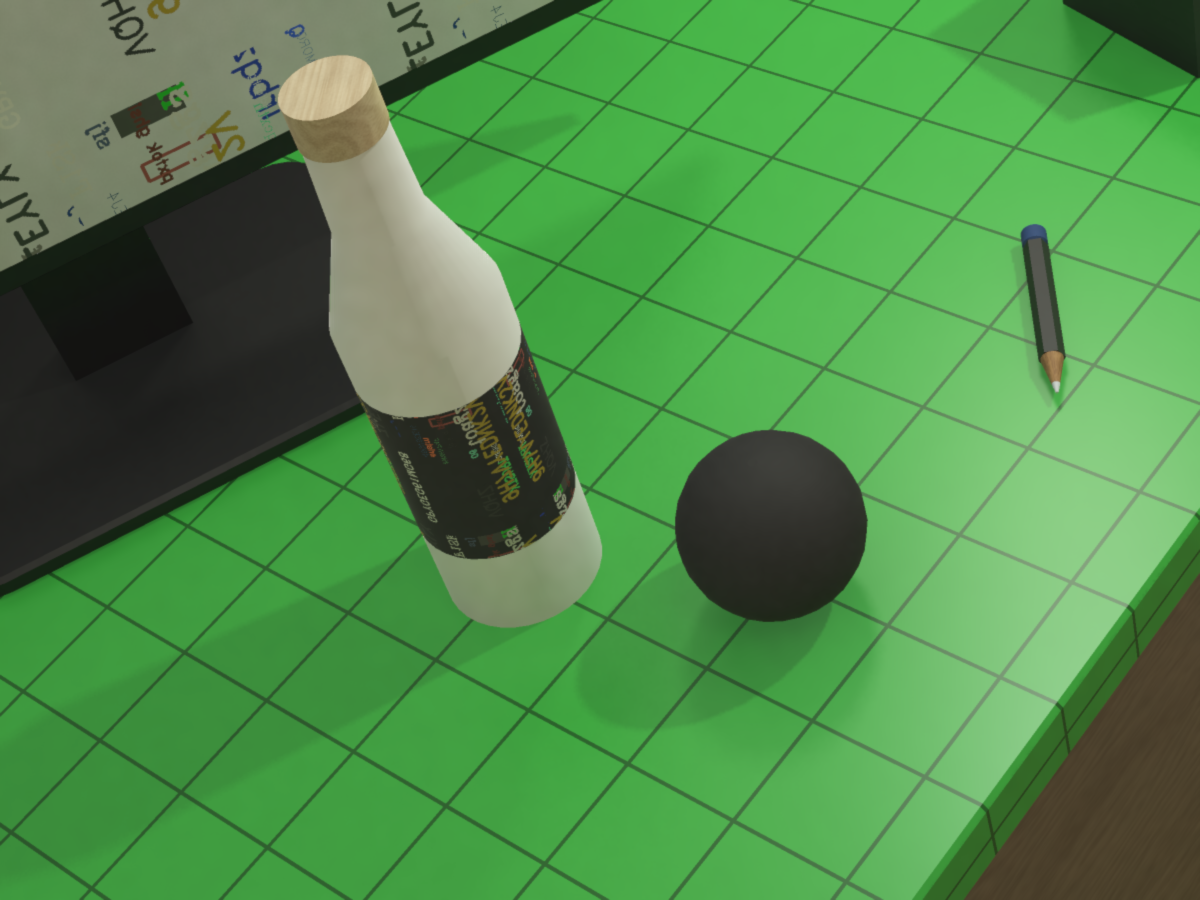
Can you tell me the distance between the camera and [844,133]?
0.99 m

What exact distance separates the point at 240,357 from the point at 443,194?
12.3 centimetres

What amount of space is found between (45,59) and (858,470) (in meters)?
0.34

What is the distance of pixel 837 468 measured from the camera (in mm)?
793

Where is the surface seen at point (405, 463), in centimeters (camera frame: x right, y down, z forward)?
(-6.6, 0.5, 79.3)

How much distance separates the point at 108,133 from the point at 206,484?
0.14 m

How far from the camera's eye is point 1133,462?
2.731 ft

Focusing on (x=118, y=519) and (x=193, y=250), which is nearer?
(x=118, y=519)

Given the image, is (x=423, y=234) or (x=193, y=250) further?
(x=193, y=250)

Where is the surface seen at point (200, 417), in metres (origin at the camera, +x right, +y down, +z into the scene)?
(-0.163, -0.013, 0.952)

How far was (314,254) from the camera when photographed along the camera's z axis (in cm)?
100.4

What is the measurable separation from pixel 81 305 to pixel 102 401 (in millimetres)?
41

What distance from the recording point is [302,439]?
93.7cm

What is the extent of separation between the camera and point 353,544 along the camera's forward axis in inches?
35.35

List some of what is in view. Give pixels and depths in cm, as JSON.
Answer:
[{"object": "pencil", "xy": [1043, 302], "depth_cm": 88.2}, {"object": "ball", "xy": [771, 525], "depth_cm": 77.6}]

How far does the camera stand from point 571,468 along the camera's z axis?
2.732 ft

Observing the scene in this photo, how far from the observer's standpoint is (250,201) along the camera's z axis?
1040 mm

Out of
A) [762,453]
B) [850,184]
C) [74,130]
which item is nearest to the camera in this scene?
[762,453]
